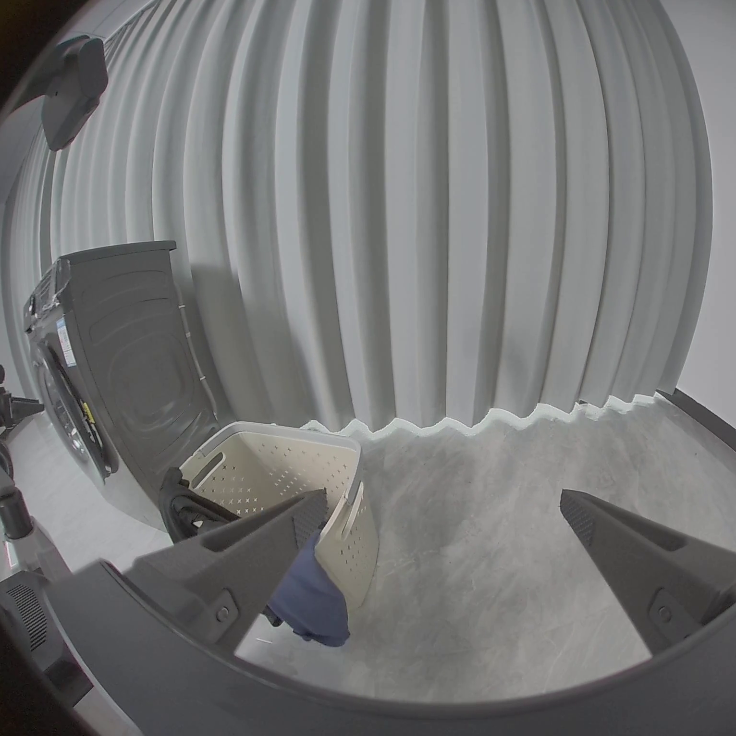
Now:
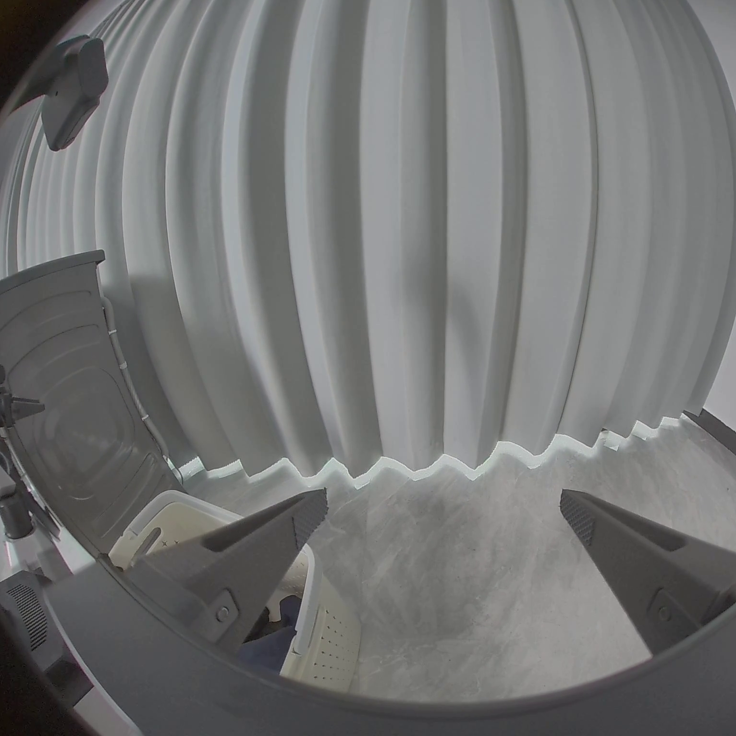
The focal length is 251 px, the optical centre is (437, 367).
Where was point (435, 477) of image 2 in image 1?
[439, 433]
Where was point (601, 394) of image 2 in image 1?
[573, 367]
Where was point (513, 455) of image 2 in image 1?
[503, 420]
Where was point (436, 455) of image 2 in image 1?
[440, 415]
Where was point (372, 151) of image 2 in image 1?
[395, 183]
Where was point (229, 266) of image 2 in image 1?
[282, 262]
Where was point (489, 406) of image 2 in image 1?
[481, 373]
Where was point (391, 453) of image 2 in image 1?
[403, 414]
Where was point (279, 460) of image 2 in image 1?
[309, 421]
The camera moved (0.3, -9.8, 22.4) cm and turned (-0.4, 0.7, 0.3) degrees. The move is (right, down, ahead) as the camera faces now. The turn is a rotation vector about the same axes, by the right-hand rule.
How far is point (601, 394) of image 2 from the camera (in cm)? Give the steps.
Same point in image 1: (573, 367)
Lens distortion: too large to triangulate
Estimated depth ≈ 75.8 cm
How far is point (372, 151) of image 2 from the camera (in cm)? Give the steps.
Same point in image 1: (395, 183)
Lens distortion: too large to triangulate
Estimated depth ≈ 44.6 cm
